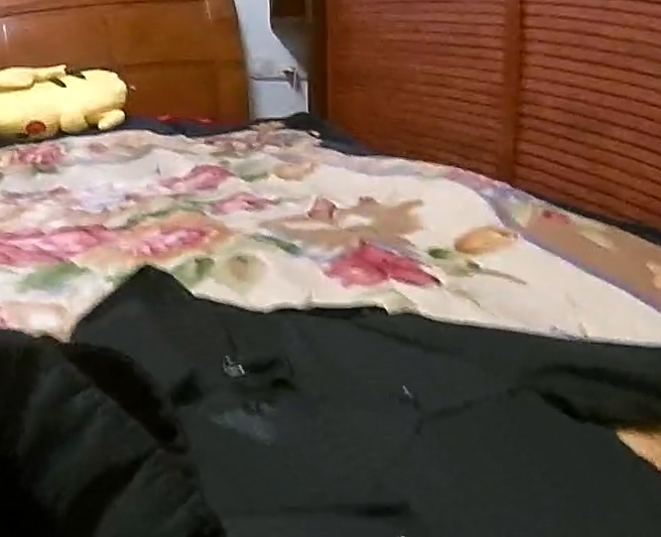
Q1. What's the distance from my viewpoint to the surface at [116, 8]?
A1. 5.4 ft

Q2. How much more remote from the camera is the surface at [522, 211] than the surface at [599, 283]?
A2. 0.5 ft

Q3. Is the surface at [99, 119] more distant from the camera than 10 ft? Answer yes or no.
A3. no

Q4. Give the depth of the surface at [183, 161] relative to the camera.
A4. 4.4 ft

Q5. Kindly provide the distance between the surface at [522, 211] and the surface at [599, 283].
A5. 0.6 ft

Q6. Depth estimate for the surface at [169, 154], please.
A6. 4.5 ft

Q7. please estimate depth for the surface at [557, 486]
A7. 1.2 ft

